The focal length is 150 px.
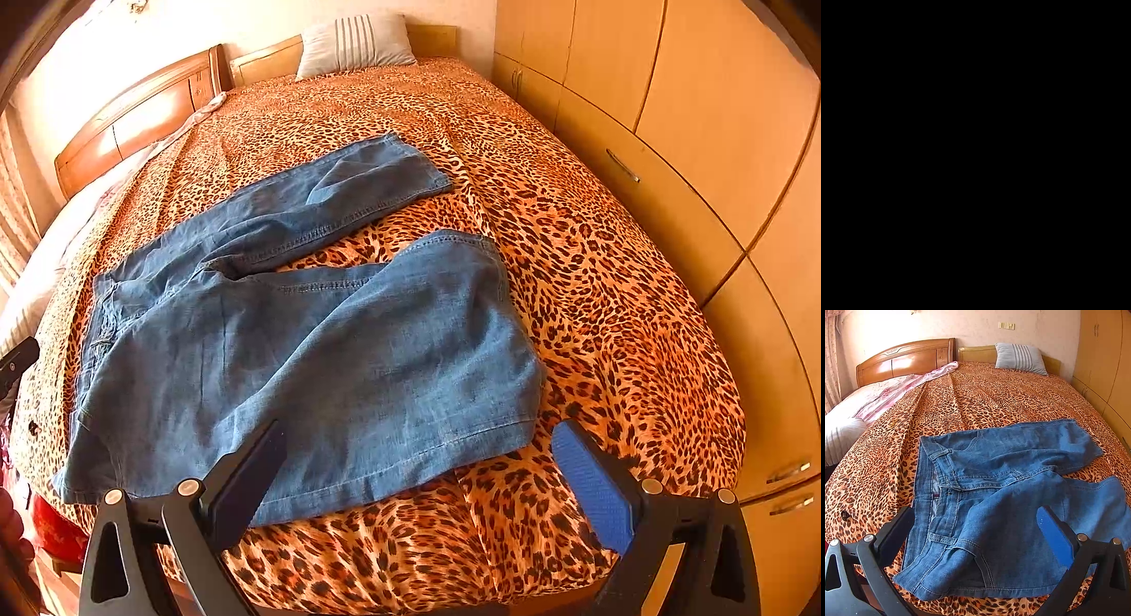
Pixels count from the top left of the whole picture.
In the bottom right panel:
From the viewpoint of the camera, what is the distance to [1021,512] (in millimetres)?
221

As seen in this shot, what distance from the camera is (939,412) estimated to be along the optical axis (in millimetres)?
474

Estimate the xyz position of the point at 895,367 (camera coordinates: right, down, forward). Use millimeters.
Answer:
(-1055, -1231, 1347)

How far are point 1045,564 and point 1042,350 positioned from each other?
1876 millimetres

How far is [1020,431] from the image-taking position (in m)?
0.400

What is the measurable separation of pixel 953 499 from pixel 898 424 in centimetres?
33.7

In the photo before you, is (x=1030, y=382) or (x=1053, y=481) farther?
(x=1030, y=382)

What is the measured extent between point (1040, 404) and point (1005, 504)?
0.536 metres

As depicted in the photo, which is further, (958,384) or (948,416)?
(958,384)

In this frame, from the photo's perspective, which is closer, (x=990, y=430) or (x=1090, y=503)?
(x=1090, y=503)

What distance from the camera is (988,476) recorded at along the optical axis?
0.297 m

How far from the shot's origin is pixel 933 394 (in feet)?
1.907

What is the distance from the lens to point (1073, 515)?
22.6 cm

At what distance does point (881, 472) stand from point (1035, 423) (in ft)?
1.556

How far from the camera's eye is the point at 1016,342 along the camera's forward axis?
3.820 feet

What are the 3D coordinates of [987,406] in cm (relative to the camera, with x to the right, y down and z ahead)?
(3.5, -20.6, 50.6)

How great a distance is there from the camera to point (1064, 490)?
0.804ft
